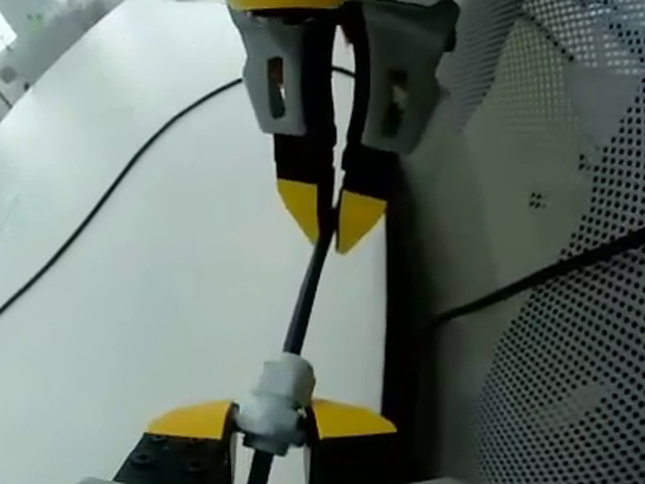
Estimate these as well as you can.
**Question:** Which one is more distant from the lens: point (294, 29) or point (146, 384)?
A. point (294, 29) B. point (146, 384)
**Answer:** B.

**Question:** What's the length of the vector from point (446, 260) to point (436, 96)?
A. 5.2 inches B. 26.3 inches C. 15.4 inches D. 9.0 inches
**Answer:** A.

**Question:** How far away does point (436, 96) sit from the point where this was shot?
A. 4.5 inches B. 7.9 inches
**Answer:** A.

